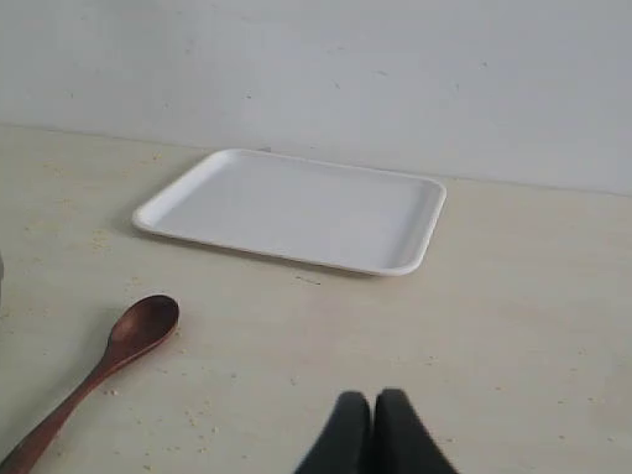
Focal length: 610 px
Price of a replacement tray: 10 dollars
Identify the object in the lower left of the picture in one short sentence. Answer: It is a dark brown spoon that looks wooden.
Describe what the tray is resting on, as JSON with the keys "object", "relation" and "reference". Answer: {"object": "tray", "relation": "on", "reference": "light-coloured flat surface"}
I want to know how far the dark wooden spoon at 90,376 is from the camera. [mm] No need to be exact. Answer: approximately 373 millimetres
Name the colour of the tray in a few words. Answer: White
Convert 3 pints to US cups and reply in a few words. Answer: 6 cups
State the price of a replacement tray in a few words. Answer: 10 dollars
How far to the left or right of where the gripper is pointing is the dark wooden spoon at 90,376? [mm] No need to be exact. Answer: left 171 millimetres
